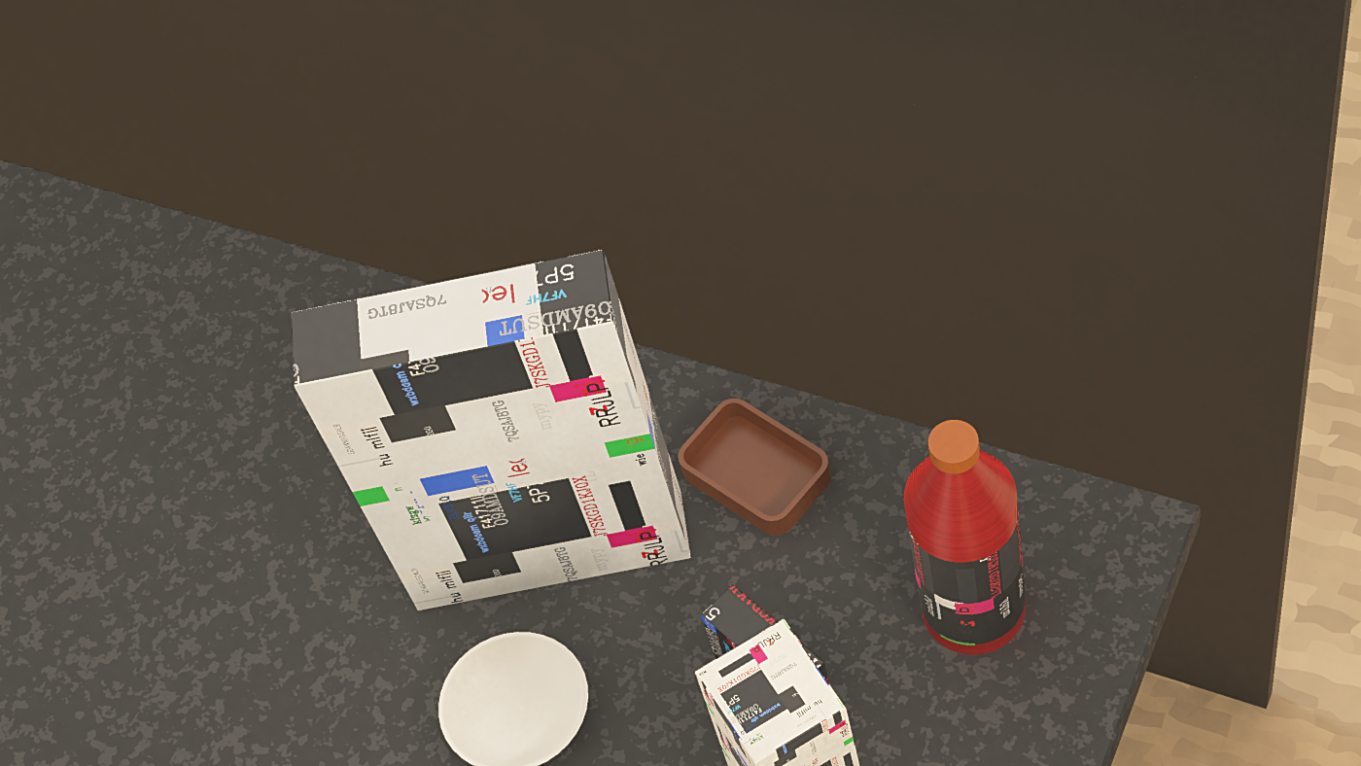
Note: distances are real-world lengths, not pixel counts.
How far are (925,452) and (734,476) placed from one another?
5.36 inches

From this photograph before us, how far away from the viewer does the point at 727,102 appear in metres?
1.943

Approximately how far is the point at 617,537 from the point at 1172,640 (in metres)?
0.962

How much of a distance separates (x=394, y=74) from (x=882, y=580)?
74.0 centimetres

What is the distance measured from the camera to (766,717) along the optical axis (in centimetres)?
137.7

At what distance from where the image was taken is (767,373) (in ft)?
7.563

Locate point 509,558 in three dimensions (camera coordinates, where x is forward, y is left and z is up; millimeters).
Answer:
(1646, 117, -120)

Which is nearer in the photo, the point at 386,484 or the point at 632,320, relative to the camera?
the point at 386,484

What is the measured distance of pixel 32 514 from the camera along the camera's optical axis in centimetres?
178.6

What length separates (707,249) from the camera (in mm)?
2154

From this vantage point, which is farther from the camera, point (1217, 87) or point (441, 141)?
point (441, 141)

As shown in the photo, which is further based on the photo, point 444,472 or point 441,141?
point 441,141

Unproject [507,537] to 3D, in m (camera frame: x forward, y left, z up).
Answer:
(1.622, 0.116, -0.104)

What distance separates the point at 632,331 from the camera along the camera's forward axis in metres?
2.349

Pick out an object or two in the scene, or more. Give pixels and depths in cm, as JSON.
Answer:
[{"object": "bottle", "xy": [965, 542], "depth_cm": 147.6}, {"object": "bowl", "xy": [513, 701], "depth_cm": 163.7}]

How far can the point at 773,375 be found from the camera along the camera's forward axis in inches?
90.69

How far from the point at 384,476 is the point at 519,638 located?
173 mm

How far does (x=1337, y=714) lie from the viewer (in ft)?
8.044
